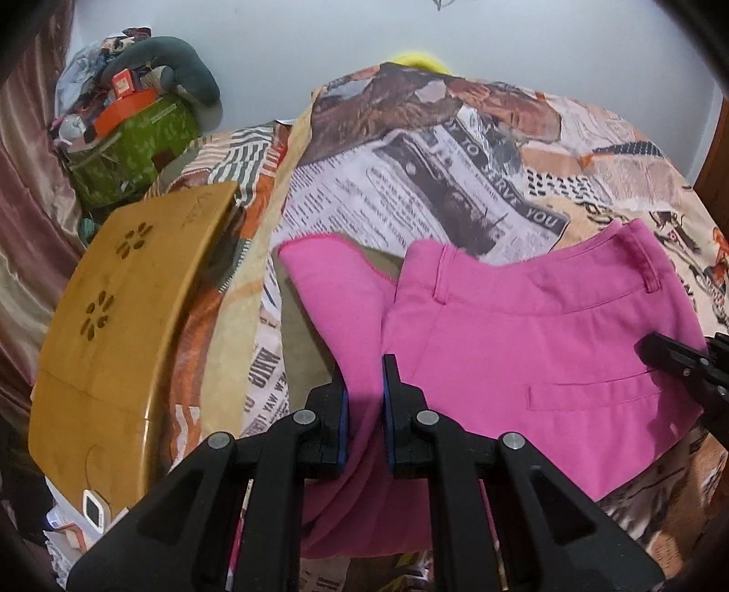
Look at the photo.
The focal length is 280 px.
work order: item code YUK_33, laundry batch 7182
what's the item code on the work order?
the item code is YUK_33.
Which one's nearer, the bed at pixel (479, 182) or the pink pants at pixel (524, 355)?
The pink pants.
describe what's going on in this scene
black gripper jaws are holding a pair of bright pink pants over a bed with a patterned, newspaper-print cover. a second black gripper reaches in from the right and holds the other end. a yellowish wooden board stands on the left, with a green container full of odds and ends behind it.
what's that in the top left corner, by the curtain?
it's a green container piled with assorted stuff, including something orange and a small red box.
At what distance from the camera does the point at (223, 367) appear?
About 7.3 inches.
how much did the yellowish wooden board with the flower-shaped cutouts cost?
i can't tell what it cost from a photo.
